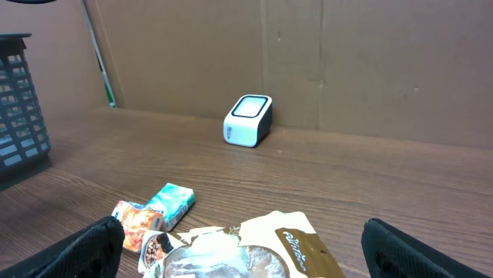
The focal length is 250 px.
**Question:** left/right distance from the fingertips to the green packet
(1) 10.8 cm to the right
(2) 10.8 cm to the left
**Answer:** (2) 10.8 cm to the left

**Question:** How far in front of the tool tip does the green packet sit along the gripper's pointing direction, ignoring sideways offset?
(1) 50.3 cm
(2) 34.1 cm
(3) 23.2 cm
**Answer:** (3) 23.2 cm

